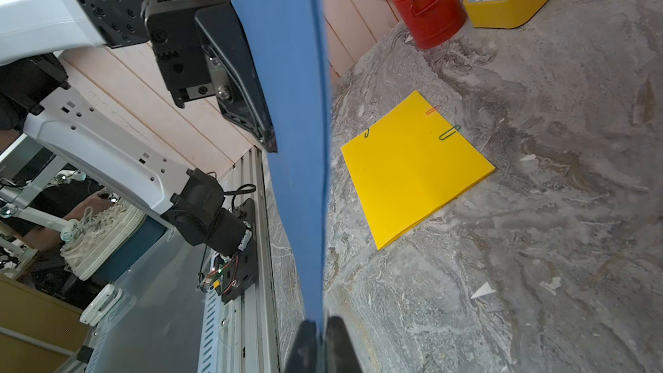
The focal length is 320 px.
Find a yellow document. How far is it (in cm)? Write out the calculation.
Pixel: (412, 162)
Edges: (358, 197), (457, 128)
Size in the image = √((457 - 358)² + (197 - 128)²) = 121 px
Real size ≈ 15.5 cm
Depth = focal length · real size / size in the image = 320 · 15.5 / 121 = 41.0 cm
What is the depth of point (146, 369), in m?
0.535
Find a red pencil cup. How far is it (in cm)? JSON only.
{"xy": [428, 3], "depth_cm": 50.3}
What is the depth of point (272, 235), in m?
0.533
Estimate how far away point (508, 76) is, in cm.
39.7
